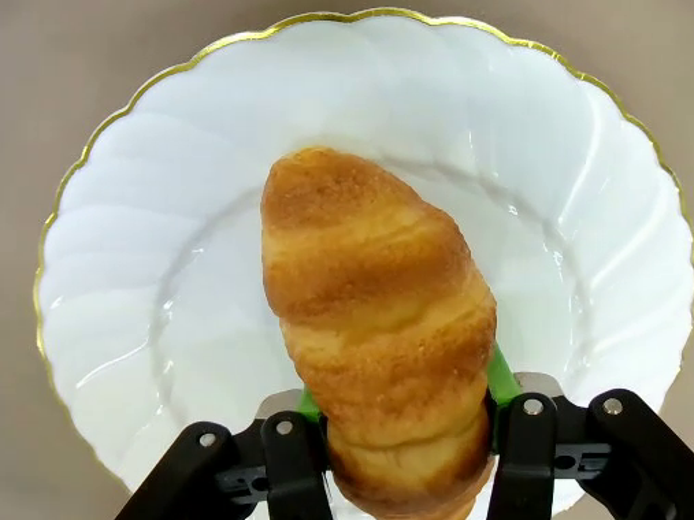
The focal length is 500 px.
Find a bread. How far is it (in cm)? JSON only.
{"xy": [374, 305], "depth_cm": 10.4}
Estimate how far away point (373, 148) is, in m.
0.126
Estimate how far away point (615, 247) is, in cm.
13.8
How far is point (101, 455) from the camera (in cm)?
15.7
